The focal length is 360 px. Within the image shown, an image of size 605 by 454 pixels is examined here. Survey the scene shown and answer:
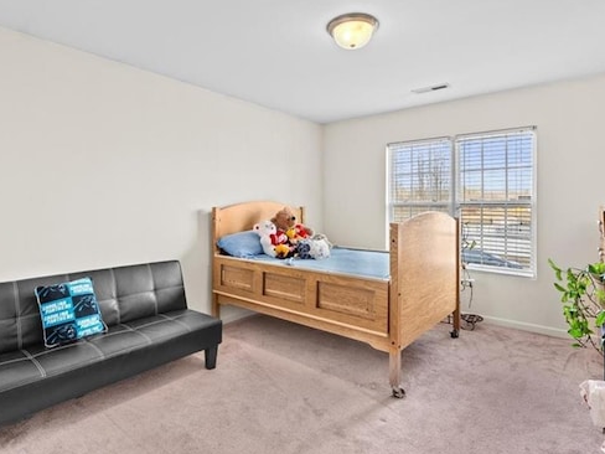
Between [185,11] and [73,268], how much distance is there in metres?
1.92

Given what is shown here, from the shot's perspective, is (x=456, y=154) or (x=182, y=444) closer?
(x=182, y=444)

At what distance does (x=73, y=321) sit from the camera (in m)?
2.21

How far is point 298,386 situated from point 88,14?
2678 millimetres

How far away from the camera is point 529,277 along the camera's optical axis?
11.5 feet

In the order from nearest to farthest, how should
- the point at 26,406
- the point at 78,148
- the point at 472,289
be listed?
the point at 26,406 < the point at 78,148 < the point at 472,289

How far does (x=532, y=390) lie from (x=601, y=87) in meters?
2.55

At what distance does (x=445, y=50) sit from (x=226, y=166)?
220 centimetres

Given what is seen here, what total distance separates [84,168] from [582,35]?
3.56 metres

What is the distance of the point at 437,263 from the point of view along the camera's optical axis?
291 cm

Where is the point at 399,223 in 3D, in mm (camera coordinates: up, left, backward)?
(23, -621, -2327)

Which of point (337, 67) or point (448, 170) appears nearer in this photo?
point (337, 67)

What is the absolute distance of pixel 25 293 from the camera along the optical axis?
2209 millimetres

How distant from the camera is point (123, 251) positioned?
2855 millimetres

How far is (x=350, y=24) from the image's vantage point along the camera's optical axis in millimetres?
2091

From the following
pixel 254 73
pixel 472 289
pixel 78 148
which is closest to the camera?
pixel 78 148

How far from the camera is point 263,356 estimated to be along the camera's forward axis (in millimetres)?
2938

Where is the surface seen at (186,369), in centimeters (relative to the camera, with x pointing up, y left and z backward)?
(-106, 87, -268)

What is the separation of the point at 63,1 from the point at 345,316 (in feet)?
8.44

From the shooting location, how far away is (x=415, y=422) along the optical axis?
81.7 inches

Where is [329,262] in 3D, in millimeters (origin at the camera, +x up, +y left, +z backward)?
(-301, -225, -3110)

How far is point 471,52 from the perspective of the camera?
8.63 ft

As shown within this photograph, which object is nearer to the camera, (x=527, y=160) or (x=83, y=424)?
(x=83, y=424)
